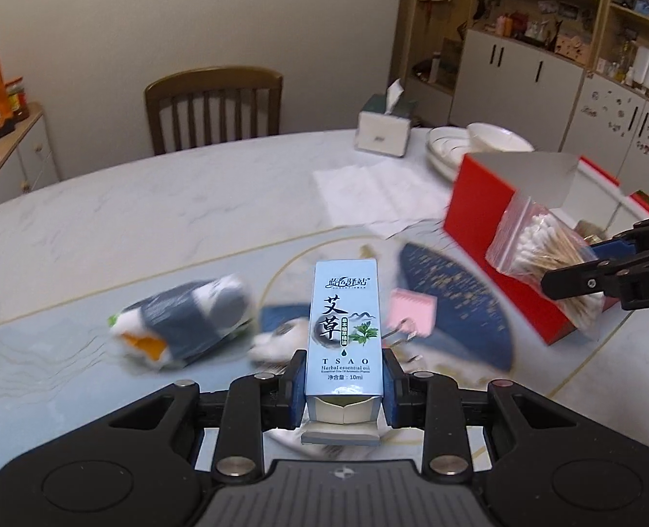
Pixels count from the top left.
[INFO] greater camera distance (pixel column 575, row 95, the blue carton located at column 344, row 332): Pixel column 575, row 95
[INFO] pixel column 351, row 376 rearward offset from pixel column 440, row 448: 6.6 cm
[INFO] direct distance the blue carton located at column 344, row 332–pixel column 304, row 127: 130.8 cm
